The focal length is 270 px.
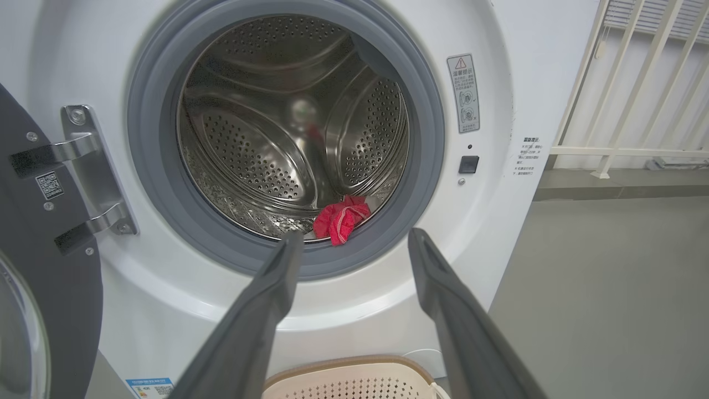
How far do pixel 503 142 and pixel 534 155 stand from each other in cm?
4.6

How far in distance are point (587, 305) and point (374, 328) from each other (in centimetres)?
74.3

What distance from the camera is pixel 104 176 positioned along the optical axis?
26.4 cm

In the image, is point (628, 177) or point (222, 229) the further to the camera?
point (628, 177)

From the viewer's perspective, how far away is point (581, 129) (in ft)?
4.789

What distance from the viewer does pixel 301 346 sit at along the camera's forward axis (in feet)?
1.385

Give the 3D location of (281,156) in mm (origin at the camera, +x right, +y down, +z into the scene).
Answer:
(-181, -141, 657)

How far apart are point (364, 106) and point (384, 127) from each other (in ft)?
0.233

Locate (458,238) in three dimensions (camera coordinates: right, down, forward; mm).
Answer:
(145, 34, 380)

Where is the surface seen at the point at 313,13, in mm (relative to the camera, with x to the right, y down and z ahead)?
(-37, -178, 232)

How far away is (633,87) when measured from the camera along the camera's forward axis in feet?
4.259

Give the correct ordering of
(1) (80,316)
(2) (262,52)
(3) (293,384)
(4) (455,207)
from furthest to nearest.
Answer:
(2) (262,52), (3) (293,384), (4) (455,207), (1) (80,316)

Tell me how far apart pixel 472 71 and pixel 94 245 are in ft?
1.402

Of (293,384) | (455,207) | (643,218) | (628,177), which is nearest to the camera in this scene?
(455,207)

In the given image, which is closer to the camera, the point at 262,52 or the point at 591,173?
the point at 262,52

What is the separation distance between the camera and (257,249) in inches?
15.08

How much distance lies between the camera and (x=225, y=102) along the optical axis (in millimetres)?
587

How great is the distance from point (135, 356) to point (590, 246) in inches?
55.50

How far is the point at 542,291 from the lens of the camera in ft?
2.675

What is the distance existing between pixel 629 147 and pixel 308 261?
1971 millimetres

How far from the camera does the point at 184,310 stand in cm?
35.2

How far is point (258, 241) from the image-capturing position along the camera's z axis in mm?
398

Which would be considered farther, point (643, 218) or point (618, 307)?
point (643, 218)
